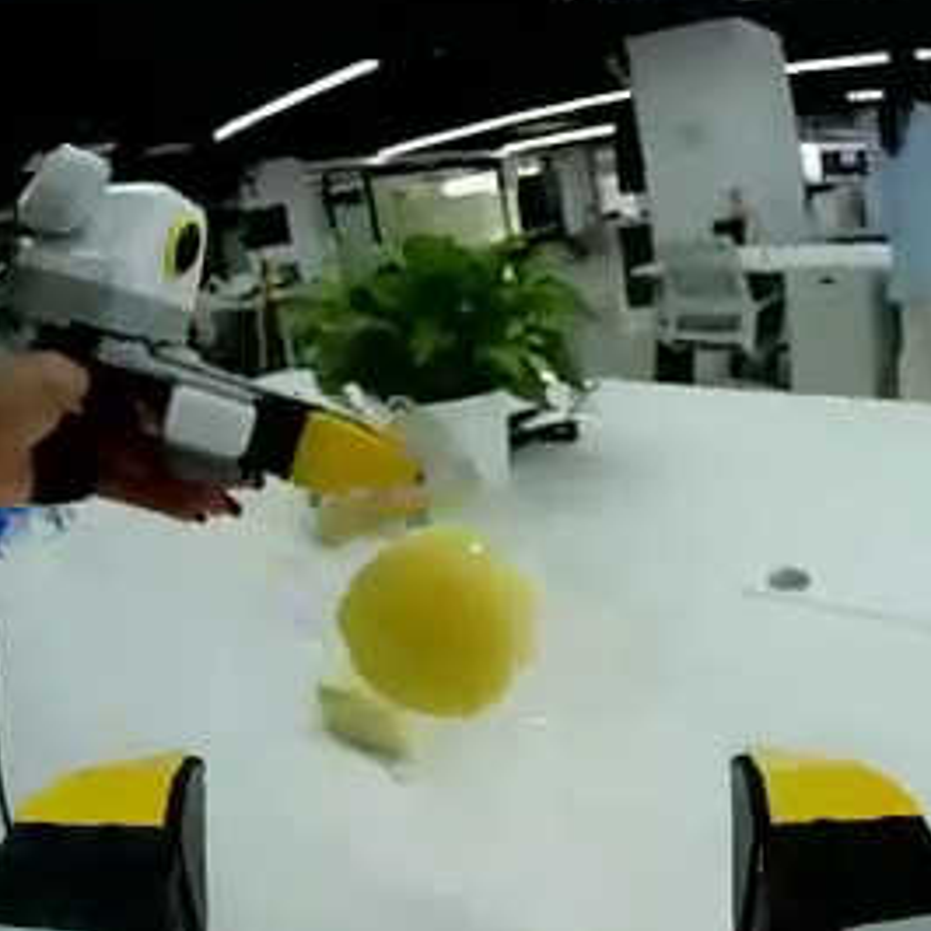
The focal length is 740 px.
Of the pair the potted plant and the yellow block, the one farther out is the potted plant.
The round yellow silicone sample is at a depth of 27.6 centimeters.
To grasp the round yellow silicone sample, the gripper must open about 7.5 centimeters.
